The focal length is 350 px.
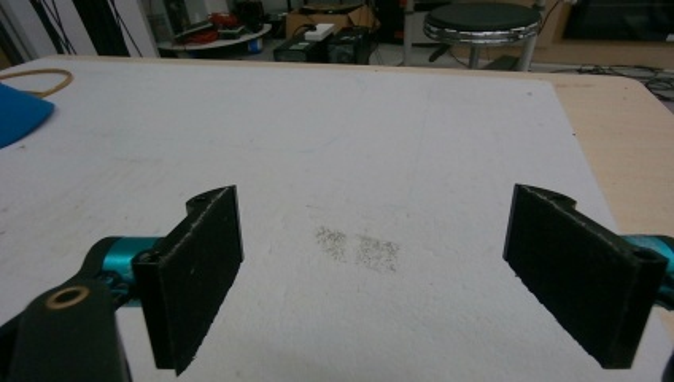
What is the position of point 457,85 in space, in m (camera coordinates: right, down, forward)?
(0.132, -0.115, 0.377)

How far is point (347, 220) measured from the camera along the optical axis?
0.715 feet

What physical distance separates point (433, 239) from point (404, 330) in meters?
0.06

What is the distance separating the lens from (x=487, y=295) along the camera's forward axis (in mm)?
169

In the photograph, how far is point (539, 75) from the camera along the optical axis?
1.427ft

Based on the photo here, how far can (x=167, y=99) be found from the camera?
1.307 feet

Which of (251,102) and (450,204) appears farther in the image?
(251,102)

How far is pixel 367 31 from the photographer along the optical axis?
73.82 inches

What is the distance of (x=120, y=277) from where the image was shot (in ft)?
0.23

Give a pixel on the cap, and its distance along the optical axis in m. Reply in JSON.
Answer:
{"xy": [19, 115], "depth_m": 0.354}

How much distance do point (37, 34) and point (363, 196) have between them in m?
1.90

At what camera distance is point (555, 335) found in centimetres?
15.1

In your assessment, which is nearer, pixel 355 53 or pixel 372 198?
pixel 372 198

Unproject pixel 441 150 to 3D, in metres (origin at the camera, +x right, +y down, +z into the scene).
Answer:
(0.083, -0.032, 0.275)

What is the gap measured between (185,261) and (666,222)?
0.28m

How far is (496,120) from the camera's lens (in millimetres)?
309

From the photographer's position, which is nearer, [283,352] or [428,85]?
[283,352]

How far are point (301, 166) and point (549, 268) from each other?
0.671ft
